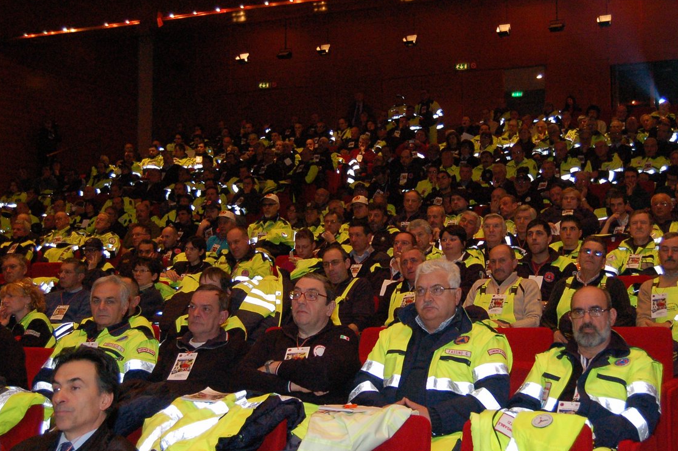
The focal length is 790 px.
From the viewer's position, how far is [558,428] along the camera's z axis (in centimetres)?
230

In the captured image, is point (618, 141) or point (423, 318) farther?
point (618, 141)

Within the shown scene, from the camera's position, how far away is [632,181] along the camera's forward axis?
7.79 m

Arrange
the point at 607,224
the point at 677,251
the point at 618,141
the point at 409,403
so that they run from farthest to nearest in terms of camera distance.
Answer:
the point at 618,141, the point at 607,224, the point at 677,251, the point at 409,403

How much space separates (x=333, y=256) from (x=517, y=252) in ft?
4.47

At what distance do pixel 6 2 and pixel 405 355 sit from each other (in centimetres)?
1069

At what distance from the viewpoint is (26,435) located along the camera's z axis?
10.4 ft

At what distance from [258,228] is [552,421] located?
6006 mm

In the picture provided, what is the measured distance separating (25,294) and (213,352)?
1946mm

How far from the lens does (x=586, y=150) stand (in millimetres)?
9868

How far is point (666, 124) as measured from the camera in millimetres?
9265

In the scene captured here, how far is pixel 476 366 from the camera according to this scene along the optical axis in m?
3.09

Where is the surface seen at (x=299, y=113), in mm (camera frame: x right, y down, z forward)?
(-789, -2267, 16034)

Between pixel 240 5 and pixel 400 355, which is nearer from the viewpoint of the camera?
pixel 400 355

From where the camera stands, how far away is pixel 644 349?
3469 millimetres

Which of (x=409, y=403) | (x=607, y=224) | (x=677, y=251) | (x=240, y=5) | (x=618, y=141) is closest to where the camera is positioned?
(x=409, y=403)

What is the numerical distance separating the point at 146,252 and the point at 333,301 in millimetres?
3439

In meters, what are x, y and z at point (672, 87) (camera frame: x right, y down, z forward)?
(5.73, -2.37, 13.33)

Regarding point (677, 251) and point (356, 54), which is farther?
point (356, 54)

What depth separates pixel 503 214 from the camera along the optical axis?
24.3 ft

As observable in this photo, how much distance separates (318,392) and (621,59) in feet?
39.4

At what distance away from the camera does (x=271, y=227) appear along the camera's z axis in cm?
808

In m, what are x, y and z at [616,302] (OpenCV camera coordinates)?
(1.48, 0.41, 4.17)
